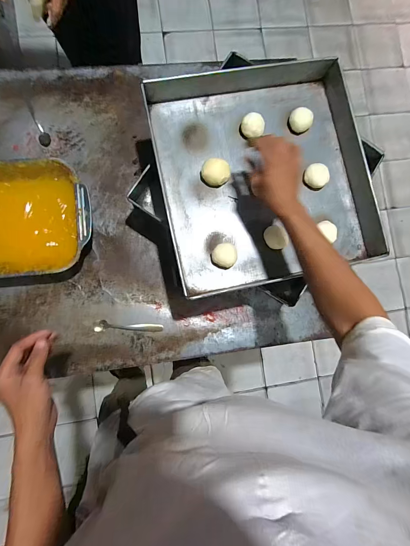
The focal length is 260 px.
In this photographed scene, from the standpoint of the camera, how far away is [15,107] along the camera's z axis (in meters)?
0.673

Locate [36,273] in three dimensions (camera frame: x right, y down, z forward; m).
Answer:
(-0.378, 0.000, 0.582)

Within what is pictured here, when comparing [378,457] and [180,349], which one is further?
[180,349]

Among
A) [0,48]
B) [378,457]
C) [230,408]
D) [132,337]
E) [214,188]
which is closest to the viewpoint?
[378,457]

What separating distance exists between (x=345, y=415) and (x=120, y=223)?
615 mm

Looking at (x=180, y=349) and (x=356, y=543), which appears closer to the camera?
(x=356, y=543)

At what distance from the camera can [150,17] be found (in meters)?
1.463

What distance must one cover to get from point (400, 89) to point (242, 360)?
184.0cm

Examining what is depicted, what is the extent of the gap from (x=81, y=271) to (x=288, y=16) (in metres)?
1.965

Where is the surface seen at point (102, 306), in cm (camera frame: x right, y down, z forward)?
(-25.9, 8.3, 65.6)

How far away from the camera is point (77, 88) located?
2.279ft

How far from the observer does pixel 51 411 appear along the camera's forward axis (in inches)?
15.01

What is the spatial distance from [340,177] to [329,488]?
619mm

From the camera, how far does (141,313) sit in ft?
2.182

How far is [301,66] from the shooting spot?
1.934 ft

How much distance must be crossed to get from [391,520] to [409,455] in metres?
0.044

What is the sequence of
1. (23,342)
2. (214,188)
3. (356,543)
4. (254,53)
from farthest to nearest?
(254,53)
(214,188)
(23,342)
(356,543)

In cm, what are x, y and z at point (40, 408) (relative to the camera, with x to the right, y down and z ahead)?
(-22.6, 18.6, 35.6)

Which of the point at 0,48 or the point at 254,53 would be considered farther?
the point at 254,53

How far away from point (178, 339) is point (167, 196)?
0.354m

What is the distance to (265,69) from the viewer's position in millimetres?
589

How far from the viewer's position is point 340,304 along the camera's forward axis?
15.32 inches

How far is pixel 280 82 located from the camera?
2.014 ft
